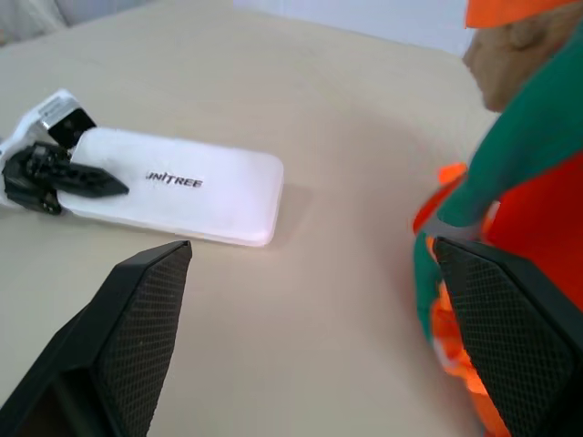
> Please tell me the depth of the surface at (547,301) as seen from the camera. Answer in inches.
approximately 2.5 inches
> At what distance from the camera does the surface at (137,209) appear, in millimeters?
approximately 272 millimeters
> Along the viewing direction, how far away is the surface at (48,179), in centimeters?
approximately 26.4 centimeters
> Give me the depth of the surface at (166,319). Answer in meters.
approximately 0.082 meters
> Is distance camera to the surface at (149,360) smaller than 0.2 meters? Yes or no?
yes
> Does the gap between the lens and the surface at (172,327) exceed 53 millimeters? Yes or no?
yes
